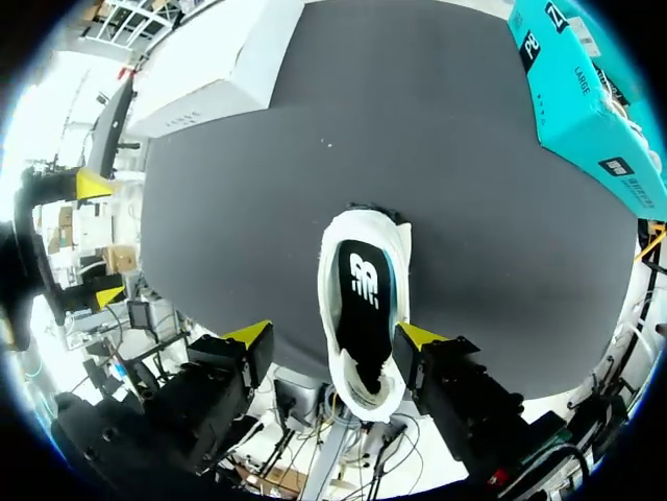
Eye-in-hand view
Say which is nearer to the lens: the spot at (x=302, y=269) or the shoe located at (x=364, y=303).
The shoe located at (x=364, y=303).
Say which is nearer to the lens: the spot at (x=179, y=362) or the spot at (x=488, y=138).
The spot at (x=488, y=138).
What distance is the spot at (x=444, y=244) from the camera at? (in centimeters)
Approx. 23.8 cm.
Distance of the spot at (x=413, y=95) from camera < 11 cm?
No.
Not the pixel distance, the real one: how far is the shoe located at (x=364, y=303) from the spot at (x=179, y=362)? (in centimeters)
Approx. 257.9 cm.
